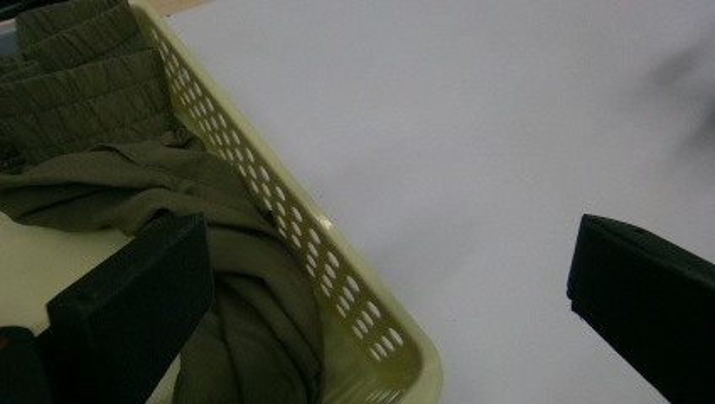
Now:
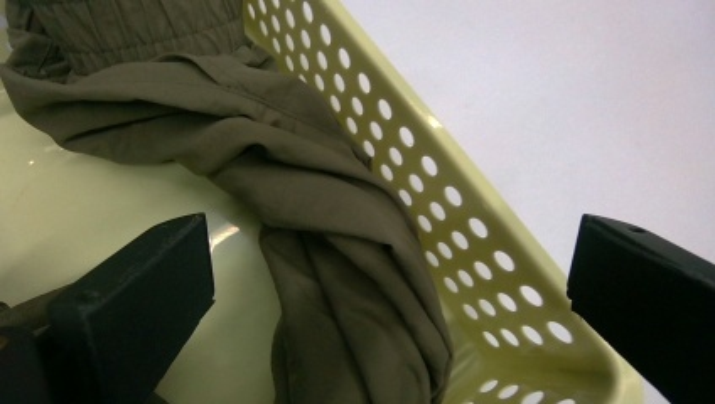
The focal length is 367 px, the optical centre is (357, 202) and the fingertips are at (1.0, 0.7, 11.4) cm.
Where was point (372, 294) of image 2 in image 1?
[256, 320]
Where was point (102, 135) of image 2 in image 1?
[51, 210]
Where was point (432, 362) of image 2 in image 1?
[304, 371]
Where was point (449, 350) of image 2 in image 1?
[319, 361]
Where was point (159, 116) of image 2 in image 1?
[95, 192]
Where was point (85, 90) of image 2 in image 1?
[30, 177]
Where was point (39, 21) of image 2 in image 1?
[2, 127]
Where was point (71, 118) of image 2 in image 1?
[23, 199]
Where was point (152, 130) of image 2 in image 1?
[90, 203]
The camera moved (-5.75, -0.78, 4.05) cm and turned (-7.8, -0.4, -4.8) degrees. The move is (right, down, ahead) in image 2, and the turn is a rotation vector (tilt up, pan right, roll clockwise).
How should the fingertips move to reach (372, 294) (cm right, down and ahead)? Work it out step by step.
Same point in image 1: (256, 320)
Lens distortion: small
With the camera's turn undone = (256, 320) rotated by (7.8, 0.4, 4.8) degrees = (255, 258)
Disparity in x = 255 - 372 = -117 px
Pixels from centre = 255 - 357 = -102 px
Depth = (focal length * move right - pixels from centre * move ahead) / disparity = (367 * (-5.75) - (-102) * 4.05) / (-117) = (-2110.25 - (-413.1)) / (-117) = -1697.15 / (-117) = 14.5 cm
Right of the camera = (x - centre x) * depth / focal length = (372 - 357) * 14.5 / 367 = 0.6 cm
Down from the camera = (y - centre y) * depth / focal length = (294 - 202) * 14.5 / 367 = 3.6 cm
From the fingertips = (right, down, depth) - fingertips = (0.6, 3.6, 14.5) - (1.0, 0.7, 11.4) = (-0.4, 2.9, 3.1) cm
Would closing now pinch that exact spot? no
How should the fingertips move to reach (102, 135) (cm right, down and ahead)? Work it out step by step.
Same point in image 1: (51, 210)
Lens distortion: small
With the camera's turn undone = (51, 210) rotated by (7.8, 0.4, 4.8) degrees = (54, 134)
Disparity in x = 54 - 102 = -48 px
Pixels from centre = 54 - 357 = -303 px
Depth = (focal length * move right - pixels from centre * move ahead) / disparity = (367 * (-5.75) - (-303) * 4.05) / (-48) = (-2110.25 - (-1227.15)) / (-48) = -883.1 / (-48) = 18.4 cm
Right of the camera ≈ -13.0 cm
Down from the camera ≈ -3.4 cm
From the fingertips = (right, down, depth) - fingertips = (-13.0, -3.4, 18.4) - (1.0, 0.7, 11.4) = (-14.0, -4.1, 7.0) cm
Would closing now pinch that exact spot? no
